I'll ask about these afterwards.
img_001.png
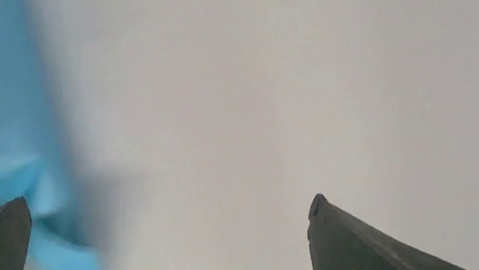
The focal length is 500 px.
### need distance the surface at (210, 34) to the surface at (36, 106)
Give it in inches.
4.6 in

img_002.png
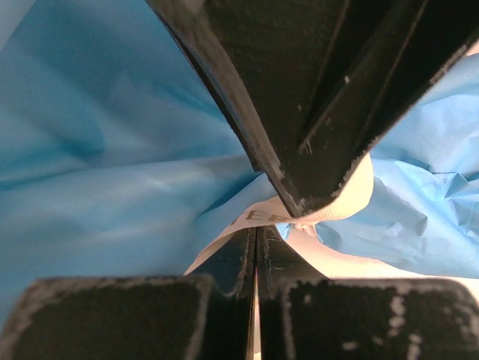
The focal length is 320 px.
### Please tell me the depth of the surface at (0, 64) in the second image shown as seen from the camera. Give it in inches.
6.2 in

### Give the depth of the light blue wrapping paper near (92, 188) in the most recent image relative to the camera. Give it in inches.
6.1 in

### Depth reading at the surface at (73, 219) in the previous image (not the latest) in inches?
13.0 in

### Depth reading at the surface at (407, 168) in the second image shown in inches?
6.0 in

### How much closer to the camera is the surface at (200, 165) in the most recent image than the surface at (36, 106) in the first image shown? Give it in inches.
5.6 in

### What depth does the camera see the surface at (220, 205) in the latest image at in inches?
6.1 in

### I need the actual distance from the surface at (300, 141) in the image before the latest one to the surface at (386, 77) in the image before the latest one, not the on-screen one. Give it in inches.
2.4 in

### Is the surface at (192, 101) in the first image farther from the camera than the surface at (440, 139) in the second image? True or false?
True

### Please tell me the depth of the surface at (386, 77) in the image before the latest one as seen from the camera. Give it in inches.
11.9 in

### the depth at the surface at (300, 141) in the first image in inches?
12.2 in

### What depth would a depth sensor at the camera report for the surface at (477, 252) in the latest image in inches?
6.0 in

